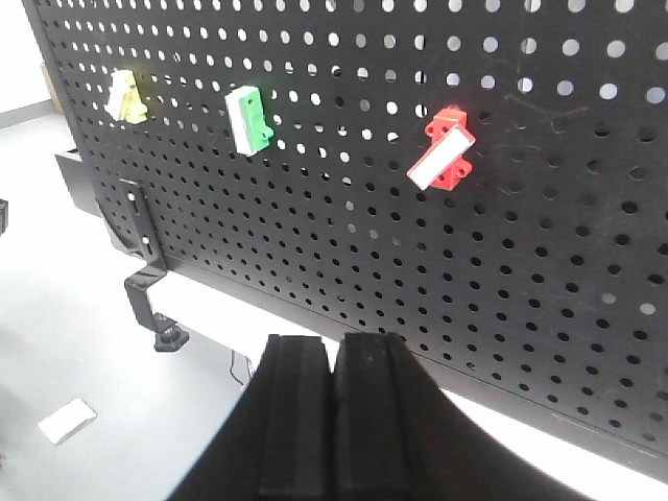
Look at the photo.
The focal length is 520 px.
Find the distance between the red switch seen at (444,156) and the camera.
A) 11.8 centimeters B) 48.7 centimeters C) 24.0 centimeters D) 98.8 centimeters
C) 24.0 centimeters

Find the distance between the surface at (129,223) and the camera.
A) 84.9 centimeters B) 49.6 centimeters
B) 49.6 centimeters

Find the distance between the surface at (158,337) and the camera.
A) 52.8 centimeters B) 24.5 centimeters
A) 52.8 centimeters

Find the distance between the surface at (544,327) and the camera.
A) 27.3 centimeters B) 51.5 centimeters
A) 27.3 centimeters

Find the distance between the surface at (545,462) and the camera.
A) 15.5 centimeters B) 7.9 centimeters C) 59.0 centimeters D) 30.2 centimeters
D) 30.2 centimeters

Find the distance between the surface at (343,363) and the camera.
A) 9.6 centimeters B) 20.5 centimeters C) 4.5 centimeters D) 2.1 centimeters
A) 9.6 centimeters

